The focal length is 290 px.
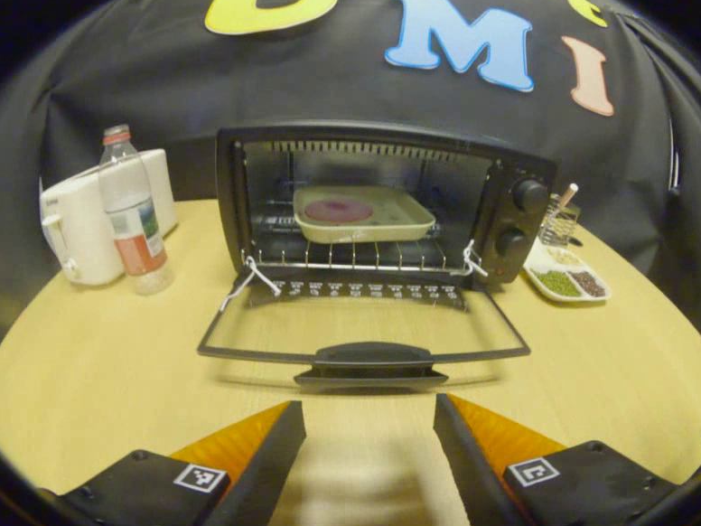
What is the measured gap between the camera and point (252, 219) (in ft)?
0.999

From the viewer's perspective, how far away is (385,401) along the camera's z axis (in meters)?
0.213

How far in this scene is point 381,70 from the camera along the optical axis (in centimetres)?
46.3

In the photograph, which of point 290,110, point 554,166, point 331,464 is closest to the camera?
point 331,464

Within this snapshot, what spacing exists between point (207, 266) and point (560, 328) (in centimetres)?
49.1

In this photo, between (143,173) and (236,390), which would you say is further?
(143,173)

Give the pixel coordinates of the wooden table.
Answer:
(98, 380)

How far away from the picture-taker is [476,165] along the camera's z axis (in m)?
0.279

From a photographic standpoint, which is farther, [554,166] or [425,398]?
[554,166]

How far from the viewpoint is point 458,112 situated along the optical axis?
511mm

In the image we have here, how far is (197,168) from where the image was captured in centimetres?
55.4

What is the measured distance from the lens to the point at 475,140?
0.236 m

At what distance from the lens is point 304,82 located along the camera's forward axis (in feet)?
1.550

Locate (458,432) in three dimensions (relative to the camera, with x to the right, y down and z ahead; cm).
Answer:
(4.5, 8.1, 9.6)

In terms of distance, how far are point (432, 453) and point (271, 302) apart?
23.9cm

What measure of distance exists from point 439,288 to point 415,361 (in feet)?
0.554

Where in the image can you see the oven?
(378, 199)

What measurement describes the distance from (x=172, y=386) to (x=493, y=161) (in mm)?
397

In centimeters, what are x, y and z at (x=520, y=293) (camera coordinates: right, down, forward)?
(23.8, 4.6, 35.3)
